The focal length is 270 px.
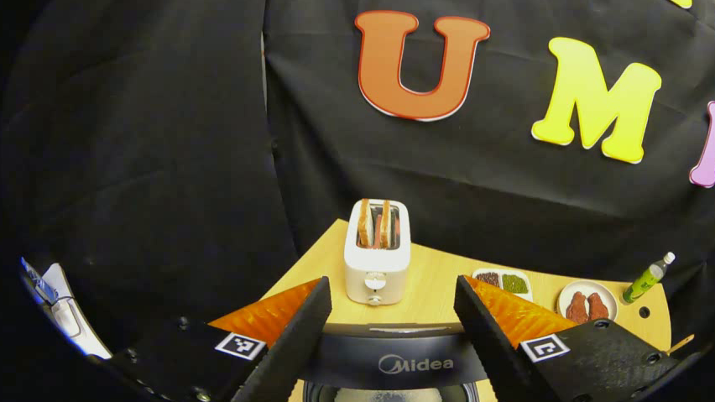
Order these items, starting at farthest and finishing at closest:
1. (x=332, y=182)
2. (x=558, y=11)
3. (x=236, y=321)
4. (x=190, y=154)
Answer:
(x=332, y=182) → (x=190, y=154) → (x=558, y=11) → (x=236, y=321)

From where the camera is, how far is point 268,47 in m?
0.592

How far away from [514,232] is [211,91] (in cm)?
88.7

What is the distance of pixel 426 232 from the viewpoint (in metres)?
0.713

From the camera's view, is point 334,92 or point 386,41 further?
point 334,92

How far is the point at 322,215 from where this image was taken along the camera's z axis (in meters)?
0.880

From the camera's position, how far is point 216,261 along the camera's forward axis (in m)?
0.784

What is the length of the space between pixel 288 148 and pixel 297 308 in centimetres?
71.8

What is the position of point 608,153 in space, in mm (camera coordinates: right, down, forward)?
(579, -105, 408)

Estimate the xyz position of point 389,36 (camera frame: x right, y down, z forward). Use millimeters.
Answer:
(58, -418, 494)

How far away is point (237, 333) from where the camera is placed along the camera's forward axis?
89 mm

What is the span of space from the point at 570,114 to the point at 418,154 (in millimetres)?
382

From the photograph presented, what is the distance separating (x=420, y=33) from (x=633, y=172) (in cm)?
66.2

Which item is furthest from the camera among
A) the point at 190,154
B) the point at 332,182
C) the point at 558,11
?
the point at 332,182

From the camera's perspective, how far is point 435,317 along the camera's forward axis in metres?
0.461

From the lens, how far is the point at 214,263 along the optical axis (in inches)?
30.62

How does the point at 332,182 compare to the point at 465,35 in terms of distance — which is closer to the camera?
the point at 465,35

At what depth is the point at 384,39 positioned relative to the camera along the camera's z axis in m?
0.502

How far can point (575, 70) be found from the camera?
358mm

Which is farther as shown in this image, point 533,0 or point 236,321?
point 533,0

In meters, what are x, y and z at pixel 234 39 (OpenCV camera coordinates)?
(-0.340, -0.440, 0.510)

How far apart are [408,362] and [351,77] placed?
64.7 cm

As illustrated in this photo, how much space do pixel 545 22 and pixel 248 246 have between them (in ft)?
3.607
